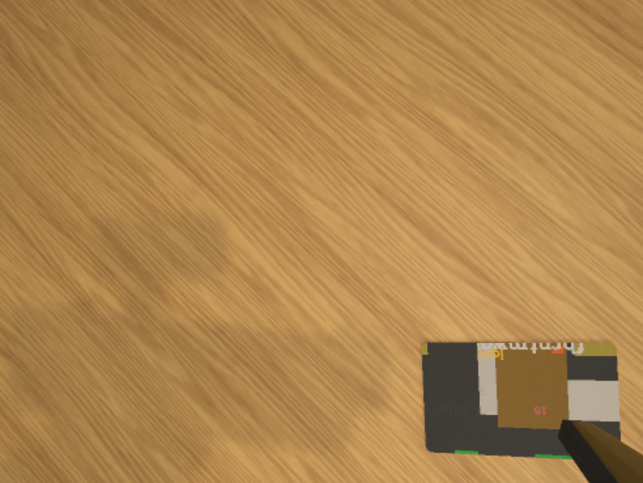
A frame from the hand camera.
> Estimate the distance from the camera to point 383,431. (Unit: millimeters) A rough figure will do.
281
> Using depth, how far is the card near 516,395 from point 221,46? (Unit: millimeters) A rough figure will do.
233
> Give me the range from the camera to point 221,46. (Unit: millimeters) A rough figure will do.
297
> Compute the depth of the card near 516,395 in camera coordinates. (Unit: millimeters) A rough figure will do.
270
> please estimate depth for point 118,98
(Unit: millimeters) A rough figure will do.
308
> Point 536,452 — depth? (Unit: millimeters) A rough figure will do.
268
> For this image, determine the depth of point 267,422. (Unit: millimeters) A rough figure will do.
292
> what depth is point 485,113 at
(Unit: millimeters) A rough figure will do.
274
